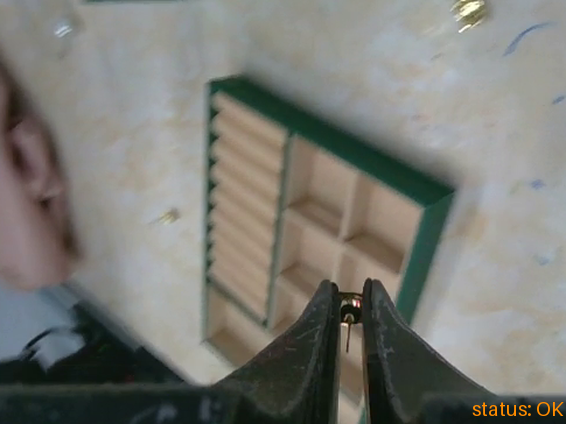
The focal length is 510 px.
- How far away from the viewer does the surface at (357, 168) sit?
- 9.3 inches
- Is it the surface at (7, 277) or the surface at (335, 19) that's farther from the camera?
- the surface at (7, 277)
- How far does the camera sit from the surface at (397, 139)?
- 9.5 inches
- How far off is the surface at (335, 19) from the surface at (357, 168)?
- 2.9 inches
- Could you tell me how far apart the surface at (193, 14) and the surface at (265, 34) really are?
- 2.6 inches
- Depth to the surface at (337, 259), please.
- 10.7 inches
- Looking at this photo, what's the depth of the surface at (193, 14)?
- 12.9 inches
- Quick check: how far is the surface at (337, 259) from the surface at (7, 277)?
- 21.0 inches
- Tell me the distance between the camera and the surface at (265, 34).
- 11.2 inches
